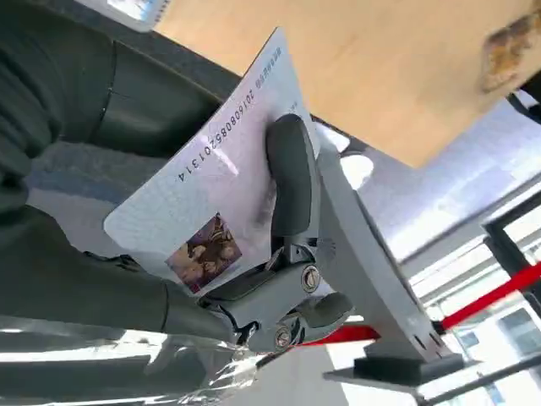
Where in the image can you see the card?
(212, 198)

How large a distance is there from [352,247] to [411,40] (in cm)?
93.8

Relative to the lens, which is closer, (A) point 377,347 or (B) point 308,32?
(B) point 308,32

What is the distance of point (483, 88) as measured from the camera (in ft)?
1.627

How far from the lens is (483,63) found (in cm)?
45.6

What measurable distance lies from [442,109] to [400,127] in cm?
6.5

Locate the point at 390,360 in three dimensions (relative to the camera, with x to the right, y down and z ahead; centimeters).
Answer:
(35.8, 47.3, 107.5)

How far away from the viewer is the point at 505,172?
257.1 centimetres

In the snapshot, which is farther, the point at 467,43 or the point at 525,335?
the point at 525,335

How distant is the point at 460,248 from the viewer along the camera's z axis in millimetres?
3242

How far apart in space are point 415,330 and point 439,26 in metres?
0.979

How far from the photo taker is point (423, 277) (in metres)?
3.596

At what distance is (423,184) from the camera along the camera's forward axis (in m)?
2.325

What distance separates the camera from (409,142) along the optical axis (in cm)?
54.5

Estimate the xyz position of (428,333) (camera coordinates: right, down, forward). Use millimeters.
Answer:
(512, 422, 1155)

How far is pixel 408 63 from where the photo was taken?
413 mm

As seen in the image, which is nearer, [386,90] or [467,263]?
[386,90]

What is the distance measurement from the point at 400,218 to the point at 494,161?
0.720 m
